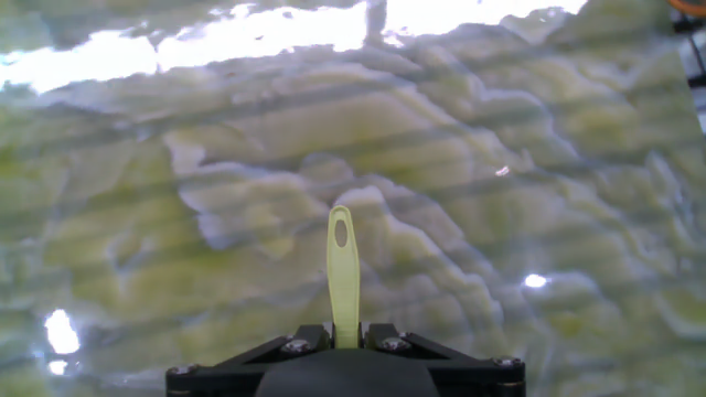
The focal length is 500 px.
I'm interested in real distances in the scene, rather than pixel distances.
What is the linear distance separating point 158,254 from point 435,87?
0.201 metres

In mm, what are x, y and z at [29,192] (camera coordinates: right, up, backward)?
(-199, 1, -304)

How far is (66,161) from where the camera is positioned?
308mm

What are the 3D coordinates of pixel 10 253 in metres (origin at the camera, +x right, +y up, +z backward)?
(-0.206, -0.035, -0.298)

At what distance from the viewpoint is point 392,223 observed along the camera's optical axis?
30.8 cm

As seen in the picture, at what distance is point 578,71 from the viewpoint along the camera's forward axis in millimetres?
327

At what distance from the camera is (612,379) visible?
297 millimetres

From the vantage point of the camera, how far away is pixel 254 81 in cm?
31.9

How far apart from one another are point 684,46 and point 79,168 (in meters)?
0.397

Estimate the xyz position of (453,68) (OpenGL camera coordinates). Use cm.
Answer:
(6.4, 8.1, -32.5)

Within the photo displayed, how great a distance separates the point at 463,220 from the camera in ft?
1.017

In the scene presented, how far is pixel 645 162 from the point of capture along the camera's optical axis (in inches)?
12.57

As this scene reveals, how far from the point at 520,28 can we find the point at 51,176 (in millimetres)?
311

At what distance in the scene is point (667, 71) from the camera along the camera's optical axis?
0.329 metres

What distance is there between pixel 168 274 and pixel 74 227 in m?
0.064

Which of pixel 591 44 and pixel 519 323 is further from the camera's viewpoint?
pixel 591 44

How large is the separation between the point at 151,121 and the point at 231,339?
0.143 m

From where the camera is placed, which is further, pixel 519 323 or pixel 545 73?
pixel 545 73

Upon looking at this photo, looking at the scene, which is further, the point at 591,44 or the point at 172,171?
the point at 591,44

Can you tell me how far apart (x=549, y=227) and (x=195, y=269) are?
21.8 centimetres

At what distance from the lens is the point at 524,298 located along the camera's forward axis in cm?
30.3
